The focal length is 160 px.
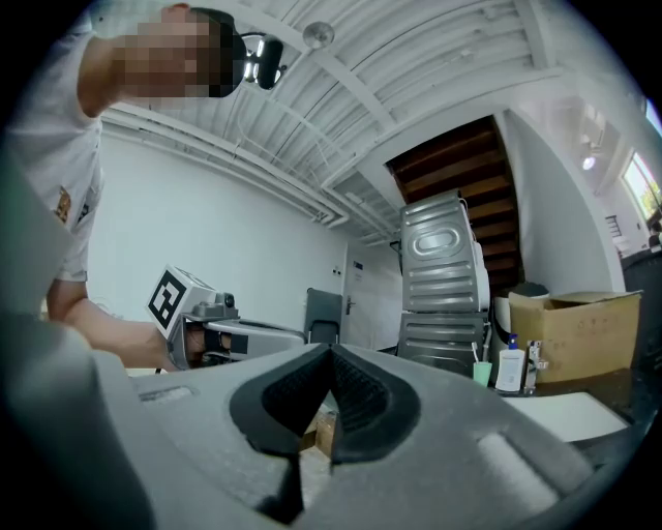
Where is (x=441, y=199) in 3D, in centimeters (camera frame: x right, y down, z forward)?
(81.2, -48.0, 98.0)

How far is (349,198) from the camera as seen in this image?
2.087 m

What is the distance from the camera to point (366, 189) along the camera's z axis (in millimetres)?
2240

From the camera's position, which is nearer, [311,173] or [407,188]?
[407,188]

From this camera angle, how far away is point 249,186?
1888 millimetres

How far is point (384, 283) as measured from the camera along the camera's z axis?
3.770 m

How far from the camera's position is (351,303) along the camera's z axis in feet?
9.238

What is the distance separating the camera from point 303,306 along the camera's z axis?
6.946ft

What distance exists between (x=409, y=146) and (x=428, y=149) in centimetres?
31.7

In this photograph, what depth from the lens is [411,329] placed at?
911 mm

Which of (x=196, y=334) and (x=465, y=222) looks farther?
(x=465, y=222)

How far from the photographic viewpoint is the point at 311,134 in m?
1.484

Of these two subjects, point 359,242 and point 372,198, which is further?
point 359,242

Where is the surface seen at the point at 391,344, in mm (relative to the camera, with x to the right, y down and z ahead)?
(1503, 2050, 3571)

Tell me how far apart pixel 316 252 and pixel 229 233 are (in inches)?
50.67

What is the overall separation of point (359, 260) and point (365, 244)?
486 millimetres

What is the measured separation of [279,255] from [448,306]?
190.3 cm
